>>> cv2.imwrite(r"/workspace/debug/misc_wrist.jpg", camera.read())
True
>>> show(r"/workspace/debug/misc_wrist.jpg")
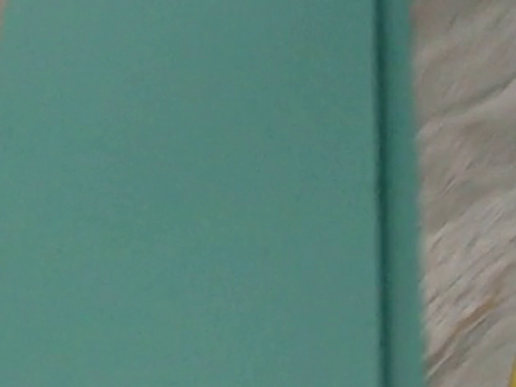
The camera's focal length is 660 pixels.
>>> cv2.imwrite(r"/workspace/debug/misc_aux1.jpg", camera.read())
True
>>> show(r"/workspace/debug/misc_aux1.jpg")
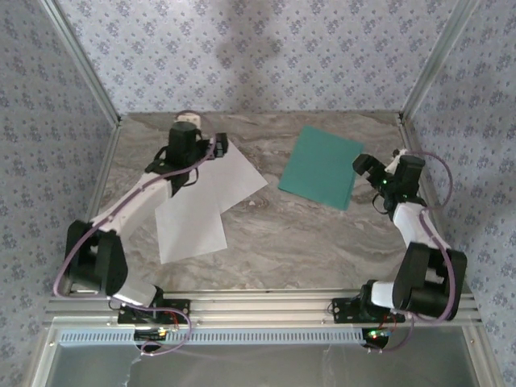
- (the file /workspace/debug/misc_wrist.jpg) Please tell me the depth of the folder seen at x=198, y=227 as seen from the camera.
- Depth: 28.0 cm.
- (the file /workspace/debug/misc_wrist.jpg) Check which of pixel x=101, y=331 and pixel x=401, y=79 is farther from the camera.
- Pixel x=101, y=331 sits farther back.
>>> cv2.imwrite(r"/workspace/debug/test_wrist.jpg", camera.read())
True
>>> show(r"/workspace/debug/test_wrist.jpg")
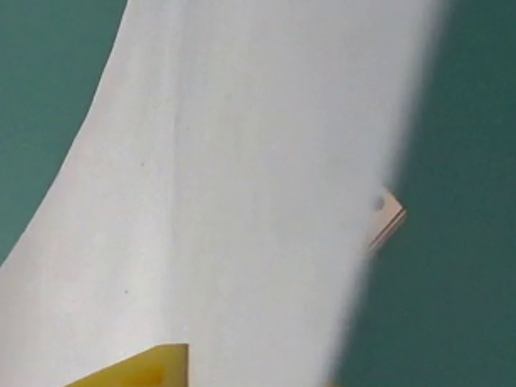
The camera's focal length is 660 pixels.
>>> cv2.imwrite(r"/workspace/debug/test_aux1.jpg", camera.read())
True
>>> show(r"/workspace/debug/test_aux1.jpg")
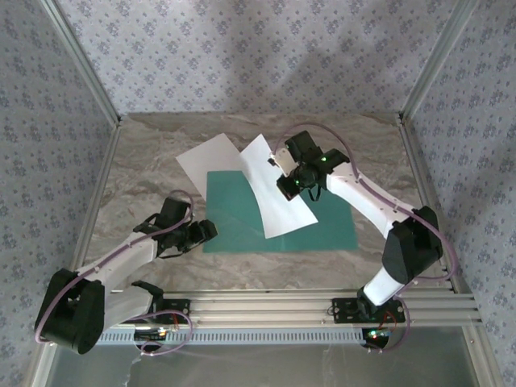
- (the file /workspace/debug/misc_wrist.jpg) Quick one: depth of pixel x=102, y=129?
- 31.6 cm or so.
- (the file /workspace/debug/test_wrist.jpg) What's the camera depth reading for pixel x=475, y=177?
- Close to 24.4 cm.
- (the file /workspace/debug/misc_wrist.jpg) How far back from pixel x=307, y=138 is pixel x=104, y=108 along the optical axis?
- Close to 5.6 cm.
